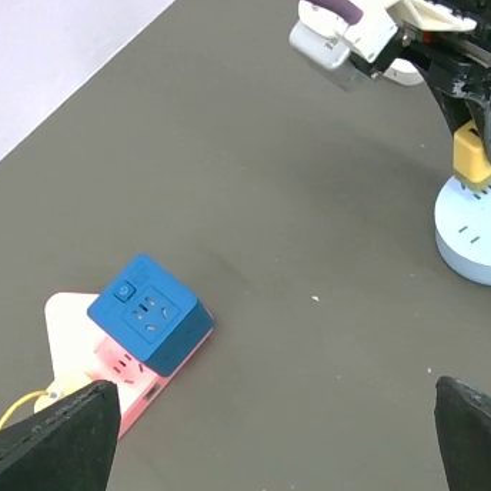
> In an unaltered print of this photo, which half, left or right, should you tell a friend to check for the pink power strip?
Left
> Suppose the image were accidentally flipped horizontally. Would the blue cube plug at (x=147, y=311) then show up to the left or right of the yellow plug at (x=474, y=170)?
Right
> If someone looked at this image through the back of the sheet, on which side of the yellow plug at (x=474, y=170) would they see the pink power strip, left or right?
Right
> If the blue cube plug at (x=147, y=311) were removed, would the number of items to the right of the gripper, from the camera's view, go down?
No
